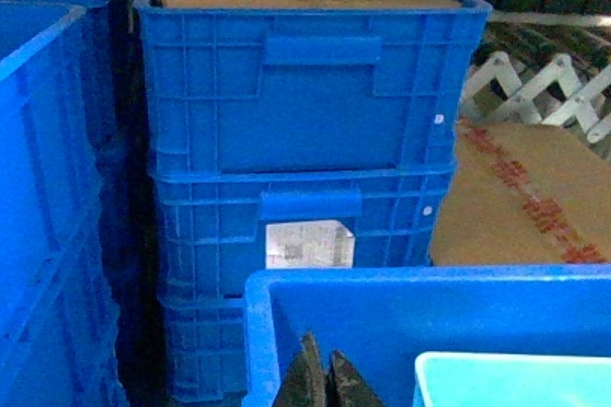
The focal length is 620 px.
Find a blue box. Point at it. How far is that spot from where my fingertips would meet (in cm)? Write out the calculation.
Where the fingertips would meet: at (320, 379), depth ≈ 10.0 cm
Blue box: at (261, 89), depth ≈ 55.5 cm
Ahead = object depth - fingertip depth = 55.5 - 10.0 = 45.5 cm
Right of the fingertips ≈ -1.4 cm
Down from the fingertips ≈ -16.0 cm
Straight-line distance = √(ahead² + right² + down²) = √(45.5² + (-1.4)² + (-16.0)²) = 48.3 cm
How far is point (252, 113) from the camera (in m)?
0.566
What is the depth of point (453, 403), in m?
0.471
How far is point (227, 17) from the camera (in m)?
0.517
